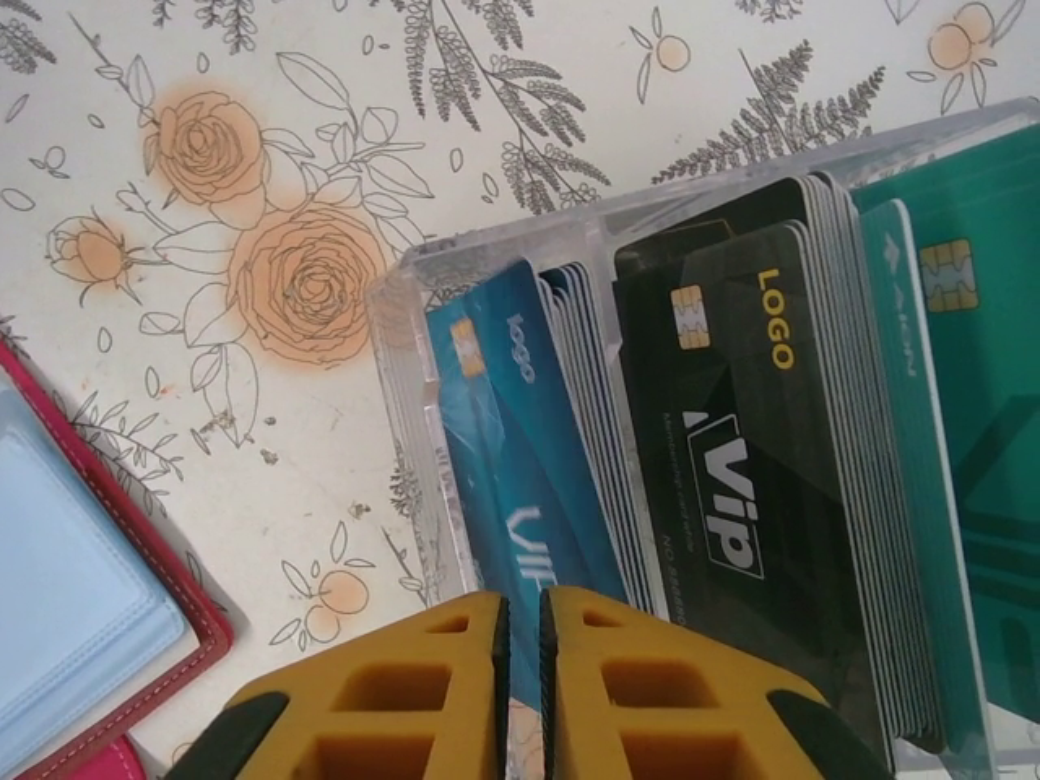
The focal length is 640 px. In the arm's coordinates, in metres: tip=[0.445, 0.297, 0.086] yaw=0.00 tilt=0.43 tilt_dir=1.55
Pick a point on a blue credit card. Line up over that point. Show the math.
Blue credit card: at (537, 524)
Spot straight below the gripper: (524, 580)
Gap right in the image ≈ 0.003 m
Gap up in the image ≈ 0.010 m
Image right, in the arm's axes = (cos(yaw), sin(yaw)) = (cos(0.00), sin(0.00)) = (1.000, 0.000)
Image up, in the arm's axes = (-sin(yaw), cos(yaw)) = (0.000, 1.000)
Move = gap right · image right + gap up · image up = 0.003 · (1.000, 0.000) + 0.010 · (0.000, 1.000) = (0.003, 0.010) m
New position = tip + move = (0.445, 0.297) + (0.003, 0.010) = (0.448, 0.307) m
Length of the move = √(0.003² + 0.010²) = 0.010 m
Lined up before the move (within 0.02 m)? 0.010 < 0.02, so yes
